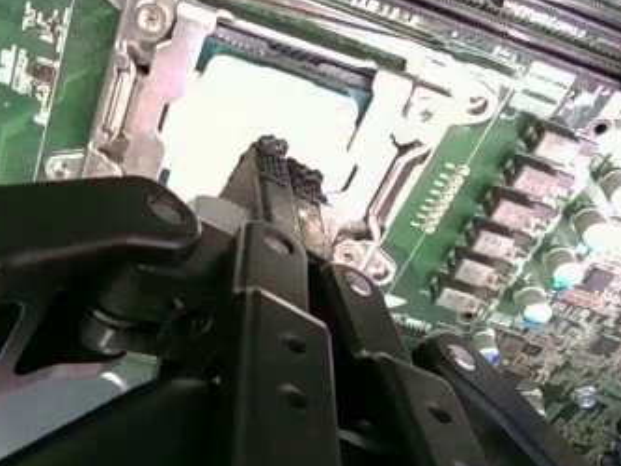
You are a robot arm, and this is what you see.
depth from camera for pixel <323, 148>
around 187 millimetres

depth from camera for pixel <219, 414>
around 80 millimetres

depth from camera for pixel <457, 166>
around 200 millimetres

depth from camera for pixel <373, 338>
around 112 millimetres

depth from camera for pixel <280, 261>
around 117 millimetres

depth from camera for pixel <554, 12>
around 173 millimetres

